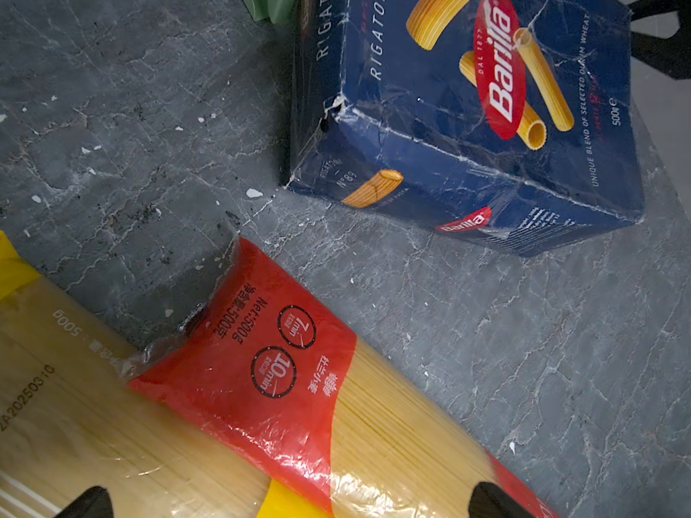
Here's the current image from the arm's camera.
After a pan to centre the wide Barilla box @ <461, 98> that goes twice as far as needed, on which side of centre does the wide Barilla box @ <461, 98> end up, left or right?
left

If a crop mistakenly cut the part of the wide Barilla box @ <461, 98> out of the photo, which half was kept, left or right?
left

